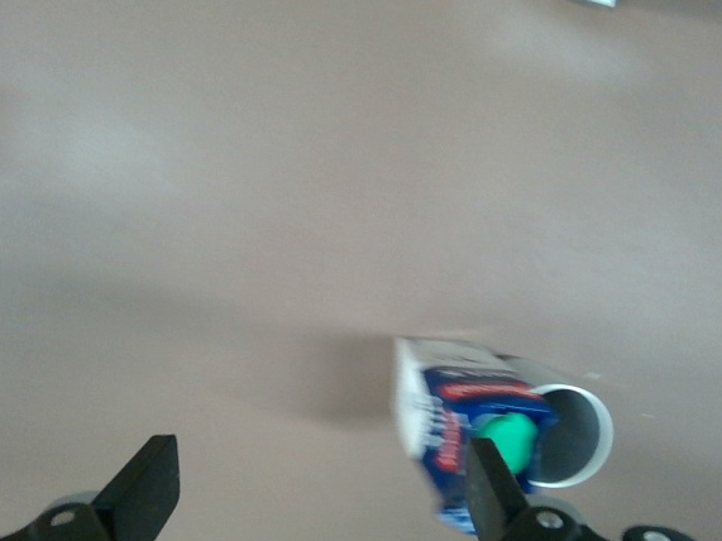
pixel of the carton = x=452, y=432
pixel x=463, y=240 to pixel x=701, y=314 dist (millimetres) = 244
